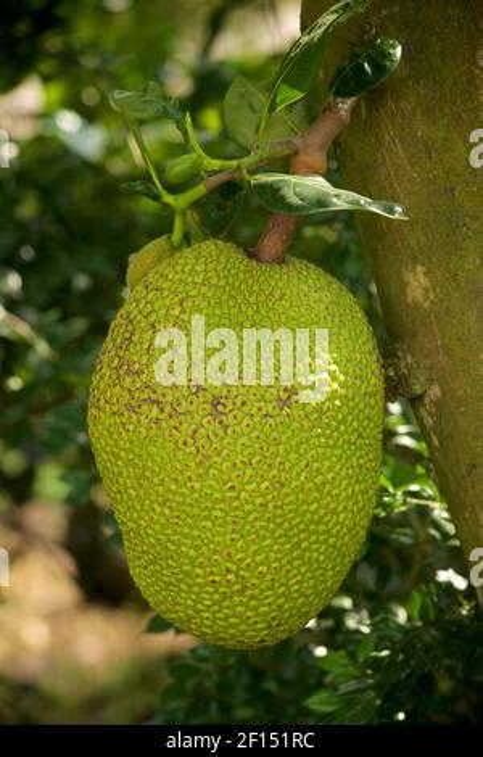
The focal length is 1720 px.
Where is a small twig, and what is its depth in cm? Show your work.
Position in the image: (305, 166)
Edge pixels: (263, 261), (340, 100)
Apparent span = sqrt((340 - 263)^2 + (261 - 100)^2) = 178 px
True span: about 14.8 cm
Distance from the camera = focal length * true span / apparent span = 1720 * 14.8 / 178 = 143.0 cm
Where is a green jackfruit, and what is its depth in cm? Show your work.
Position in the image: (237, 448)
Edge pixels: (227, 245), (247, 645)
Apparent span = sqrt((247 - 227)^2 + (645 - 245)^2) = 400 px
True span: about 32.0 cm
Distance from the camera = focal length * true span / apparent span = 1720 * 32.0 / 400 = 137.6 cm
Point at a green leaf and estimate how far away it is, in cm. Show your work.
Position in the image: (314, 197)
Edge pixels: (253, 187), (403, 211)
Apparent span = sqrt((403 - 253)^2 + (211 - 187)^2) = 152 px
True span: about 11.7 cm
Distance from the camera = focal length * true span / apparent span = 1720 * 11.7 / 152 = 132.4 cm
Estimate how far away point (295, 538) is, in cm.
137.0
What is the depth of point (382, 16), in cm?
143.2
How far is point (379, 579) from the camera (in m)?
1.857
